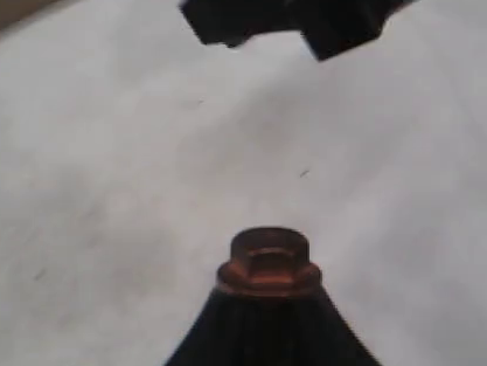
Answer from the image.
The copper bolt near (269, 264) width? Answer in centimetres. 1.6 cm
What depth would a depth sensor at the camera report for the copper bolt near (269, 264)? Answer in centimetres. 10.6 cm
